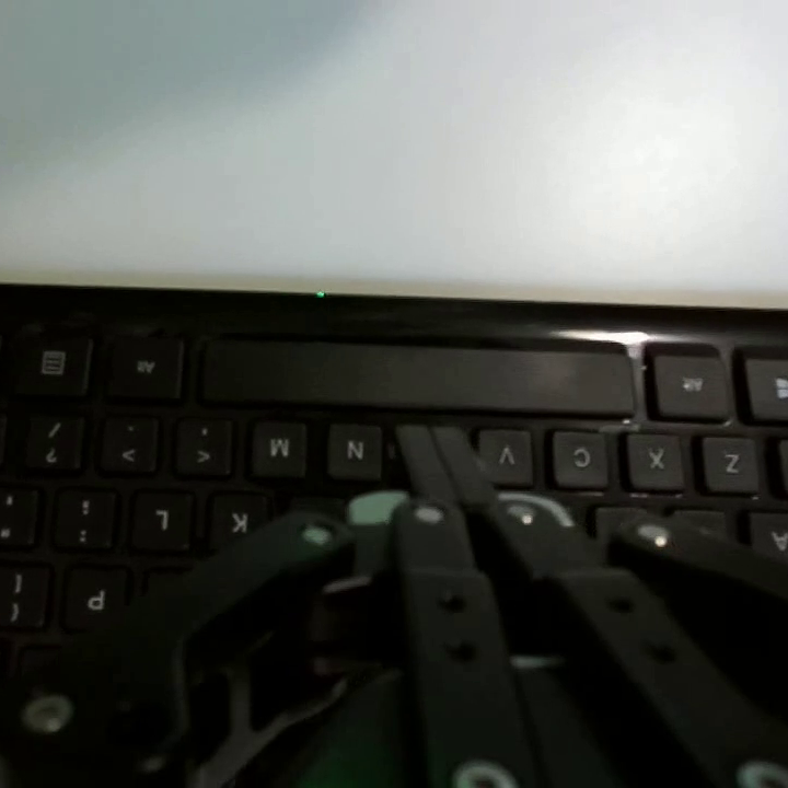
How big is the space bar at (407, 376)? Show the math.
True size ≈ 11.0 cm
Opposite edges: (203, 370), (632, 384)
Apparent size = √((632 − 203)² + (384 − 370)²) = 429 px
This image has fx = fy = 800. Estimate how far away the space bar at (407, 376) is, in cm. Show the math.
Distance from the camera = focal length × true size / apparent size = 800 × 11.0 / 429 = 20.5 cm
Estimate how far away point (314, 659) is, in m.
0.12
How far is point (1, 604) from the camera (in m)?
0.19
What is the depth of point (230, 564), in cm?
11.3
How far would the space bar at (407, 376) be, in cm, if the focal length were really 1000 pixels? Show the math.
Distance from the camera = focal length × true size / apparent size = 1000 × 11.0 / 429 = 25.6 cm
